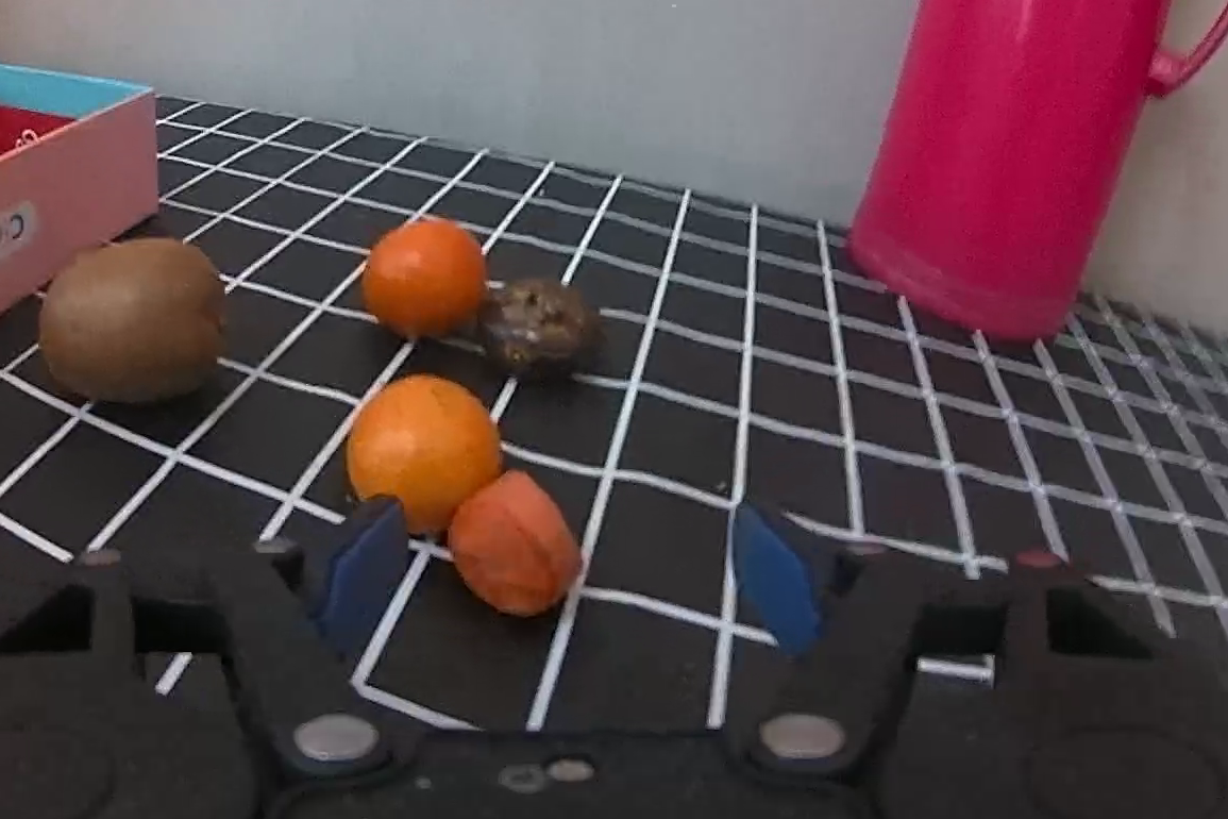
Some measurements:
the small orange at (422, 284) - width = 4.2 centimeters
measured depth of the small orange at (422, 284) = 25.9 centimeters
Euclidean the small orange at (422, 284)–the tall pink thermos jug at (1030, 68) = 28.8 centimeters
